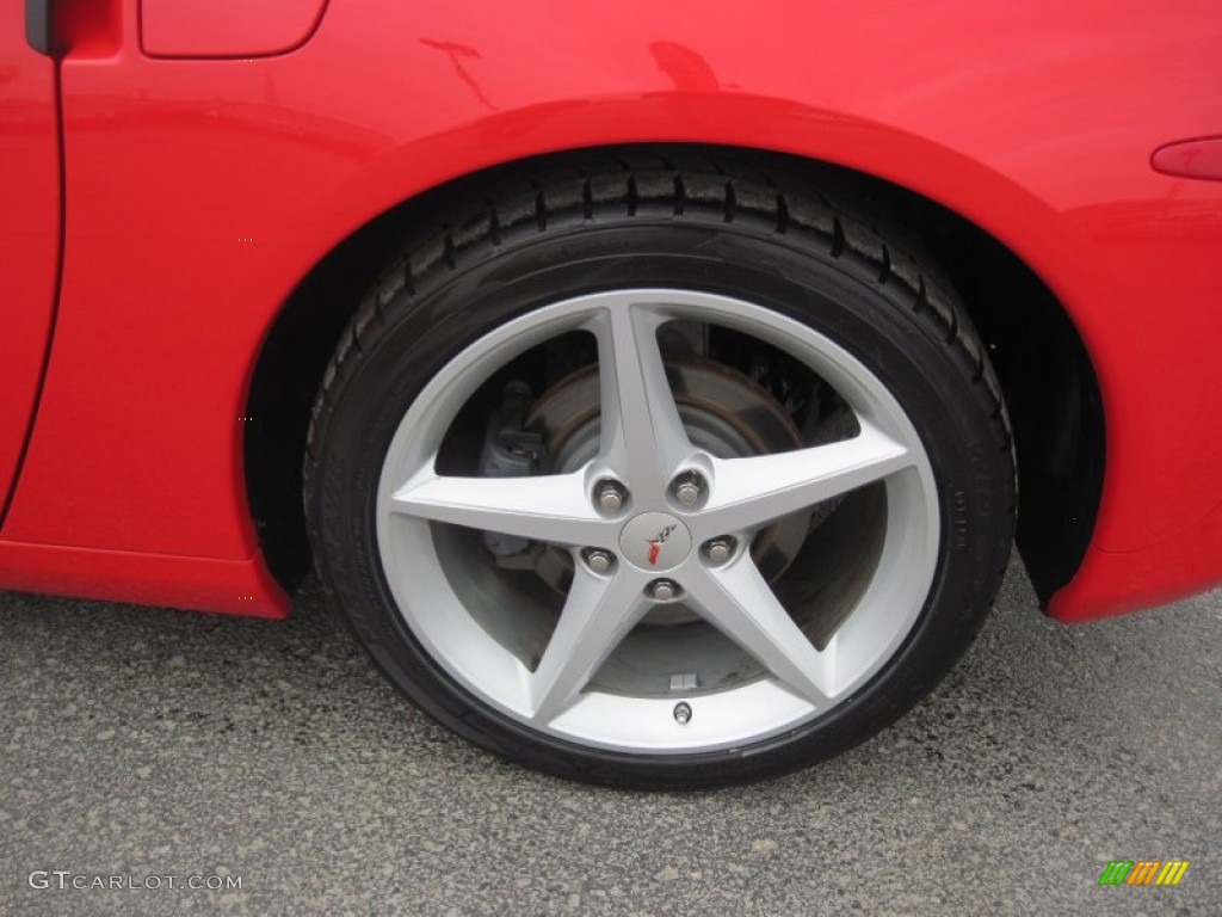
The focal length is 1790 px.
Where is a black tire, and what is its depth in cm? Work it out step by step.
Location: (682, 254)
Edges: (320, 397), (1010, 436)
Apparent size = √((1010 − 320)² + (436 − 397)²) = 691 px
Physical size ≈ 63.5 cm
Depth = focal length × physical size ÷ apparent size = 1790 × 63.5 ÷ 691 = 164.5 cm
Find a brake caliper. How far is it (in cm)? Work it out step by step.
Location: (511, 462)
Edges: (508, 565), (516, 379)
Apparent size = √((516 − 508)² + (565 − 379)²) = 186 px
Physical size ≈ 19.2 cm
Depth = focal length × physical size ÷ apparent size = 1790 × 19.2 ÷ 186 = 184.8 cm
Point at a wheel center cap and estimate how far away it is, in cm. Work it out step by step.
Location: (655, 542)
Edges: (619, 540), (691, 543)
Apparent size = √((691 − 619)² + (543 − 540)²) = 72 px
Physical size ≈ 6.9 cm
Depth = focal length × physical size ÷ apparent size = 1790 × 6.9 ÷ 72 = 171.5 cm
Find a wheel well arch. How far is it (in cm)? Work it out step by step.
Location: (946, 235)
Edges: (267, 333), (1086, 357)
Apparent size = √((1086 − 267)² + (357 − 333)²) = 819 px
Physical size ≈ 81.4 cm
Depth = focal length × physical size ÷ apparent size = 1790 × 81.4 ÷ 819 = 177.9 cm
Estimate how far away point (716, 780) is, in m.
1.848
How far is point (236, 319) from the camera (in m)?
1.642
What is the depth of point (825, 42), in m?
1.520
